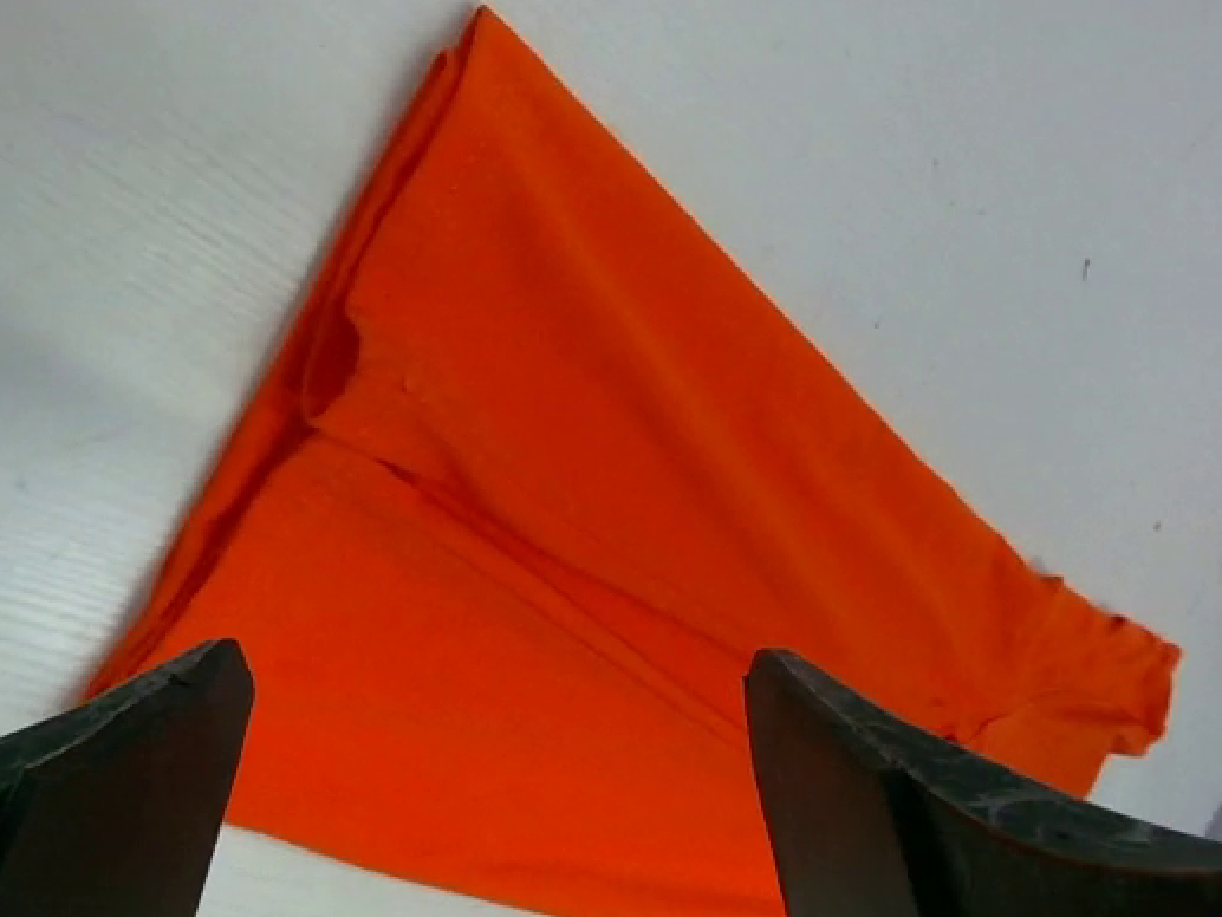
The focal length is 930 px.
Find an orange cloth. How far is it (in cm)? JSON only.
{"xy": [540, 473], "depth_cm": 27.9}
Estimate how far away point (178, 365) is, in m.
0.221
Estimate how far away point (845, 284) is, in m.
0.334
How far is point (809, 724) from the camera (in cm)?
11.8
